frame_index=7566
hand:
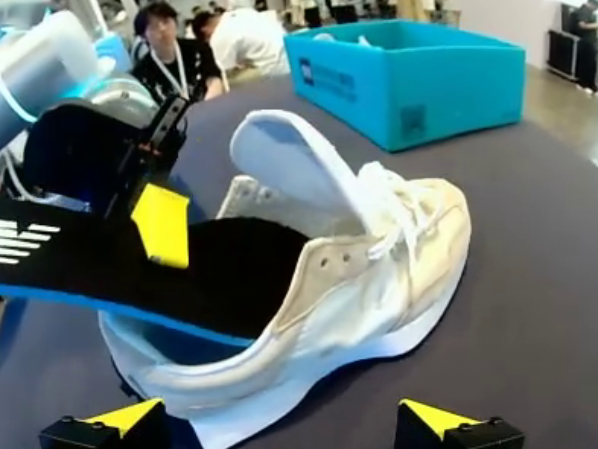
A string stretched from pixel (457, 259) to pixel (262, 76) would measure 204.5 cm.
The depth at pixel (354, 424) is 17.5 cm.
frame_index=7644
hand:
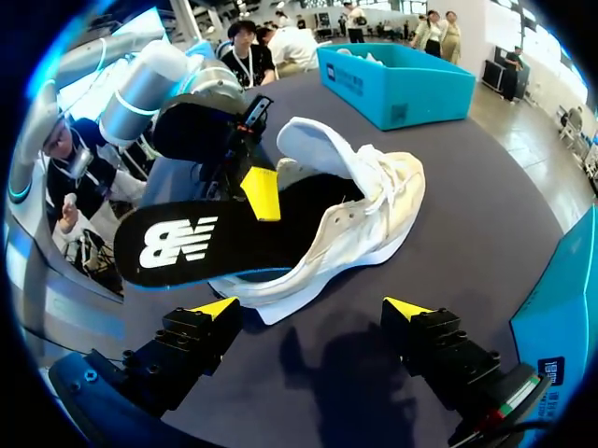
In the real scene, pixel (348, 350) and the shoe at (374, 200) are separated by 15.9 cm, point to point.
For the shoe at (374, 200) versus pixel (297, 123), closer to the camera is pixel (297, 123).
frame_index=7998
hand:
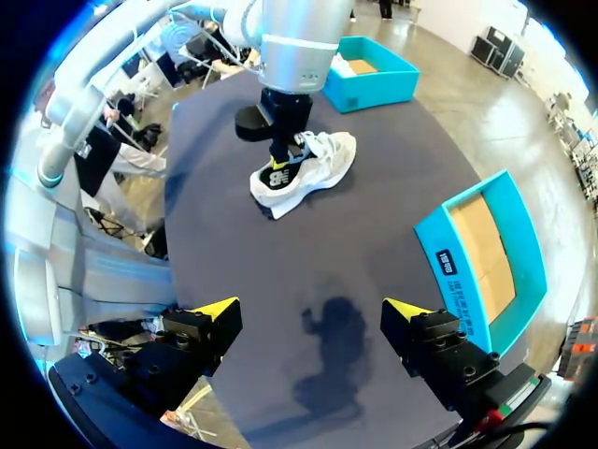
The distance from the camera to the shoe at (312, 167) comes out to 38.7 cm.
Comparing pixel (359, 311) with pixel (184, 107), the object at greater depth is pixel (184, 107).
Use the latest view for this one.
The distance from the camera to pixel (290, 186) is 38.9 cm.
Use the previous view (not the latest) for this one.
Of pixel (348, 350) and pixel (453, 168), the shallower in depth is pixel (348, 350).
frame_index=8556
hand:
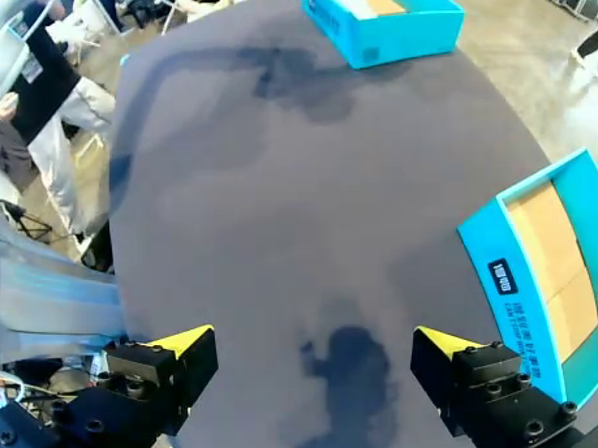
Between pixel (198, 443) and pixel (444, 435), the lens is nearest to pixel (444, 435).
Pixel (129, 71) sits 70.7 cm from the camera.
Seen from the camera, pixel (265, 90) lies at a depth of 56.0 cm.
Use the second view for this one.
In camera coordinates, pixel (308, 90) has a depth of 51.0 cm.
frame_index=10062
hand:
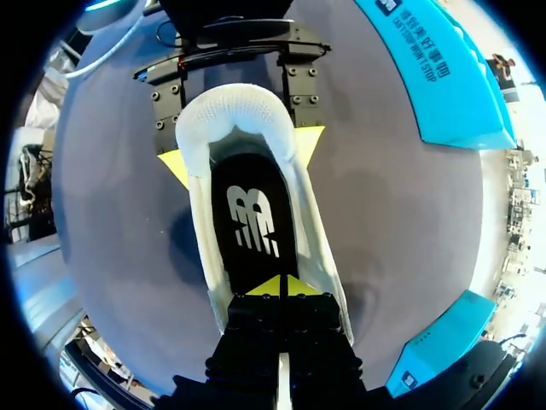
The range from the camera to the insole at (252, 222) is 12.8 cm.
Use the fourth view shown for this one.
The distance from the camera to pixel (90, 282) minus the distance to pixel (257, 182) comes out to 17.2 cm.
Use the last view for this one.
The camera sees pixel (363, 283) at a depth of 19.7 cm.
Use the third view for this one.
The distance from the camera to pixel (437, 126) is 51.1 cm.
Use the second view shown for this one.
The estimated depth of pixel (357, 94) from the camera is 35.8 cm.
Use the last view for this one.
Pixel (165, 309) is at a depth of 16.0 cm.
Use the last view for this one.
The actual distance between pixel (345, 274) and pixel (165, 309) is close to 22.5 cm.
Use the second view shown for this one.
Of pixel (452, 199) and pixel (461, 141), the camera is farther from pixel (461, 141).
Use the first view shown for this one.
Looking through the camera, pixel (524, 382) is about 16.7 cm away.
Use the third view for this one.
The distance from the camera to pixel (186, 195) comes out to 51.2 cm.
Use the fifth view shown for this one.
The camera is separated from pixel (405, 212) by 19.8 cm.
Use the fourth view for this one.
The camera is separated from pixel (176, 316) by 43.6 cm.
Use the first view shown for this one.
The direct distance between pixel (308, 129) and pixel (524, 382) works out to 21.8 cm.
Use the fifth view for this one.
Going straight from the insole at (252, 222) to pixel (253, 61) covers 17.7 cm.
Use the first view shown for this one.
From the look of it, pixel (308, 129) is 13.5 cm from the camera.
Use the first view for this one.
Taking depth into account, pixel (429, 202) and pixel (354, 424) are 16.0 cm apart.
